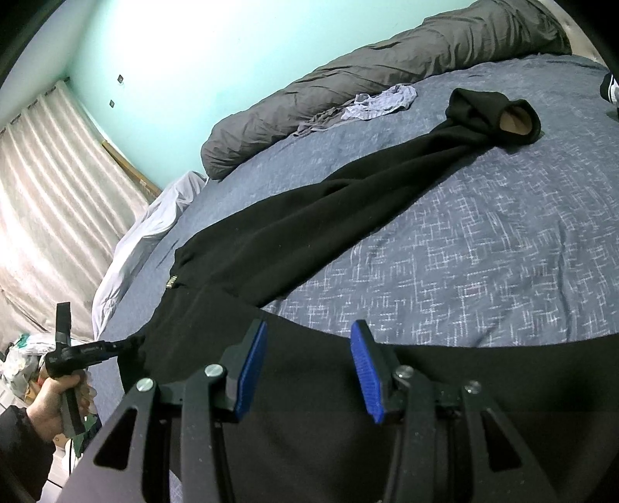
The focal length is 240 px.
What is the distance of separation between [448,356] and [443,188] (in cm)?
16.8

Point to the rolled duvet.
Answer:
(387,66)

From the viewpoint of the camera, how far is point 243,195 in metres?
0.598

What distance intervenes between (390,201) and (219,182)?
1010 mm

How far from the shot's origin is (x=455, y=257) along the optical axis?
0.156 metres

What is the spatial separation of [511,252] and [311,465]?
20.2 cm

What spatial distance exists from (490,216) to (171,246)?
0.915 metres

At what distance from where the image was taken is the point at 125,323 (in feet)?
1.831

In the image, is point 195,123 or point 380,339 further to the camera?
point 195,123

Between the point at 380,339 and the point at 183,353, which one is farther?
the point at 183,353

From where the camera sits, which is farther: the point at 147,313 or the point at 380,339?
the point at 147,313

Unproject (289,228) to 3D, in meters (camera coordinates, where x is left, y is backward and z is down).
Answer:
(0.020, -0.253, -0.038)

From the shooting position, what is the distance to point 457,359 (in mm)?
113

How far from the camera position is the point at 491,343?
106mm

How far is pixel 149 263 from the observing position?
858mm

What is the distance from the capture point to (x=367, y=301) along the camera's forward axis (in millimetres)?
182

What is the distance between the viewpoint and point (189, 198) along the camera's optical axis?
1.213 m

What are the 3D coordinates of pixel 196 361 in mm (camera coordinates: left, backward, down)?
(123, -225, 108)
